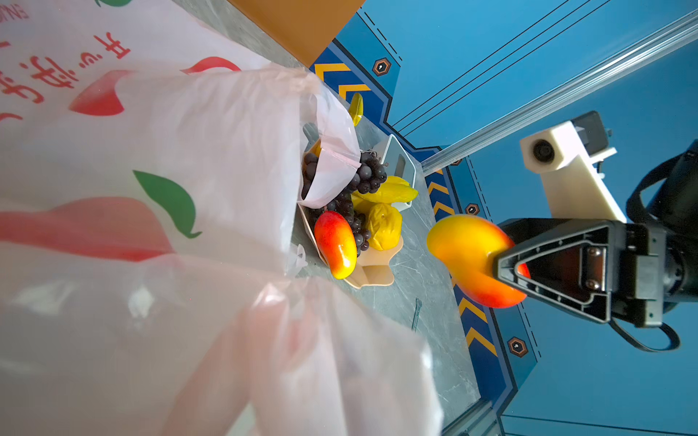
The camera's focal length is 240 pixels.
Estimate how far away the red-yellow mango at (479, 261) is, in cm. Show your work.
True size ~ 5.1 cm
Opposite edges: (453, 281), (510, 239)
Size in the image = sqrt((510 - 453)**2 + (281 - 239)**2) = 71 px
Distance = focal length * true size / size in the image = 240 * 5.1 / 71 = 17.2 cm
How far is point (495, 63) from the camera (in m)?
0.63
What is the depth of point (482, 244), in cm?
17.3
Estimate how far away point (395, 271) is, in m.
0.55
